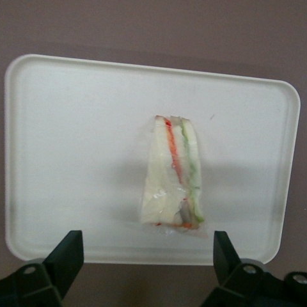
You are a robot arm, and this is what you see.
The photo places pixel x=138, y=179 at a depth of 34 centimetres.
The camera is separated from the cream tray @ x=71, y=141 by 33 centimetres.
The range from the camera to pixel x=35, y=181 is 33 centimetres.
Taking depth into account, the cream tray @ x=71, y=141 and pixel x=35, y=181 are 7 centimetres apart.
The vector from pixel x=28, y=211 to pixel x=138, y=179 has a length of 15 centimetres.
